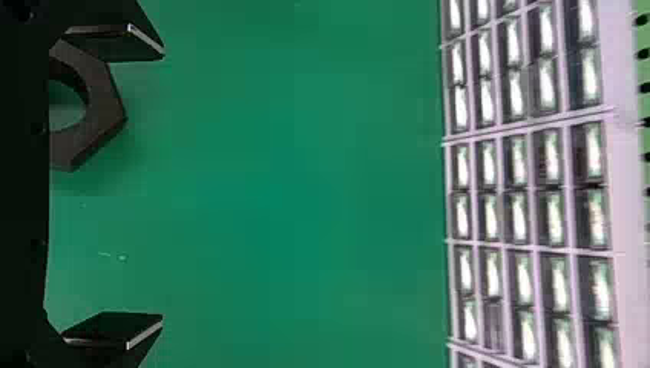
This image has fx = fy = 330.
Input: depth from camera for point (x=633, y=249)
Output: 41.9 cm
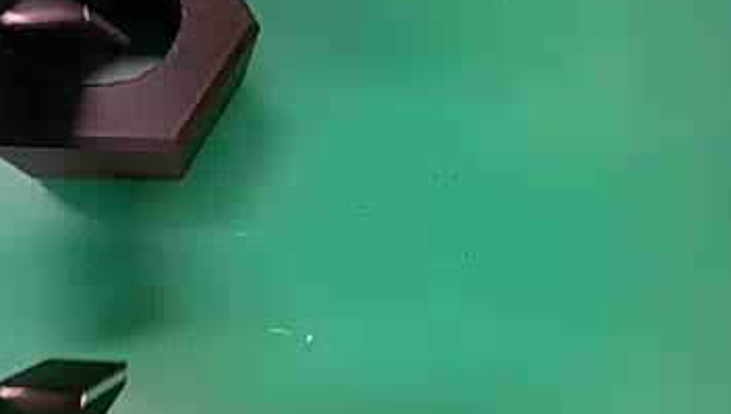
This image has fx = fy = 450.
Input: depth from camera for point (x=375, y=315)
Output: 22.9 cm
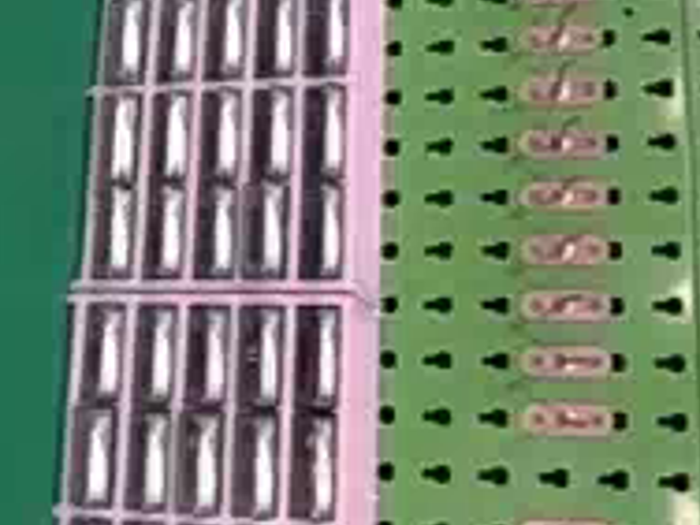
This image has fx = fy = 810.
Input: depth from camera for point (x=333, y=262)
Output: 59.7 cm
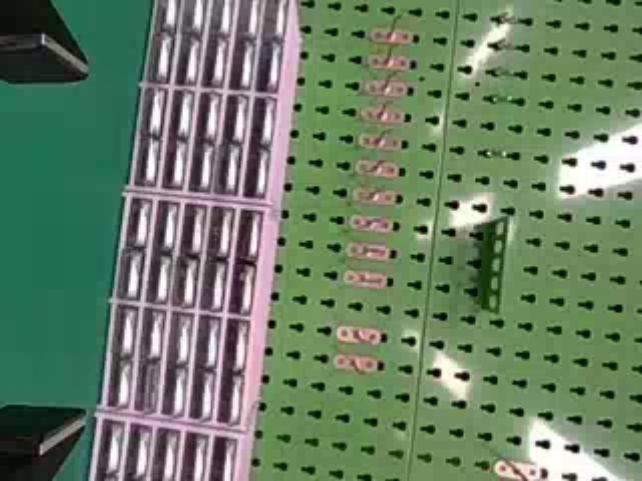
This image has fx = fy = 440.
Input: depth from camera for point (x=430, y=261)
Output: 77.9 cm
